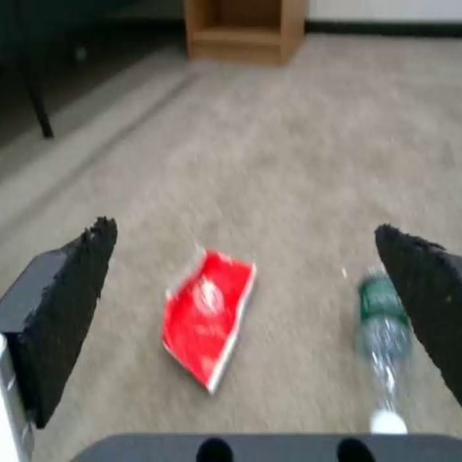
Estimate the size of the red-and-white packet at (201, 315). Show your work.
Physical size ~ 14.7 cm
Edge pixels: (185, 367), (221, 254)
Size in the image = sqrt((221 - 185)**2 + (367 - 254)**2) = 119 px
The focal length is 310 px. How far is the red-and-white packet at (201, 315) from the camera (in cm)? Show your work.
Depth = focal length * physical size / size in the image = 310 * 14.7 / 119 = 38.3 cm
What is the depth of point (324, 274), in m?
0.469
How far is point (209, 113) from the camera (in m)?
0.895
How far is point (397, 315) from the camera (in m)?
0.344
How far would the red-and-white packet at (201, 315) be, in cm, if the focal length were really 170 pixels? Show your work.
Depth = focal length * physical size / size in the image = 170 * 14.7 / 119 = 21.0 cm
